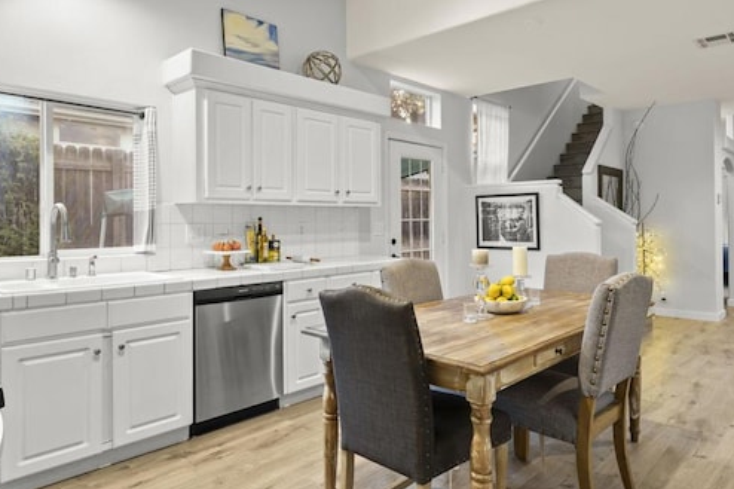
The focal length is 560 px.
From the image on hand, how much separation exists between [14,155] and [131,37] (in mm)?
1024

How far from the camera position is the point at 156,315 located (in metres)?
3.10

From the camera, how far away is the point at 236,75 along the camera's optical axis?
12.2 ft

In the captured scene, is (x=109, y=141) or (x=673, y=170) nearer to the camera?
(x=109, y=141)

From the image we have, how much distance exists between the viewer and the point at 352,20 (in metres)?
4.76

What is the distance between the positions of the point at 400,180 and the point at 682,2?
275cm

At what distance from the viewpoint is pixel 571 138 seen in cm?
868

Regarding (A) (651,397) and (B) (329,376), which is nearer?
(B) (329,376)

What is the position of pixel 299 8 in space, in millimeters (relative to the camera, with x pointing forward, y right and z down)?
(4504, -555, -1946)

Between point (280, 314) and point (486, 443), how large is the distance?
2015 millimetres

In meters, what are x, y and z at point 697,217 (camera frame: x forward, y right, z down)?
(6.78, 4.11, -0.33)

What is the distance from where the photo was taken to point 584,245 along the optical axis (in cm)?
570

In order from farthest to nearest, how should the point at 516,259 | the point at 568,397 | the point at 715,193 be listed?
the point at 715,193
the point at 516,259
the point at 568,397

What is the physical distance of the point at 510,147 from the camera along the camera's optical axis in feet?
23.9

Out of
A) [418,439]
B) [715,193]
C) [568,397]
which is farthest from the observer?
[715,193]

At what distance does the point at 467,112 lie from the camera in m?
6.21

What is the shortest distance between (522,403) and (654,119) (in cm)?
606

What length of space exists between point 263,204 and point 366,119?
1290 mm

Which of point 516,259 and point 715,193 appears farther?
point 715,193

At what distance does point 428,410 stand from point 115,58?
2972 millimetres

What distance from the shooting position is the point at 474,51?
448 centimetres

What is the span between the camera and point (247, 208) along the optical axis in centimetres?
419

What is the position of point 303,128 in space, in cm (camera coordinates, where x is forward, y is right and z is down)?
(421, -48, -89)
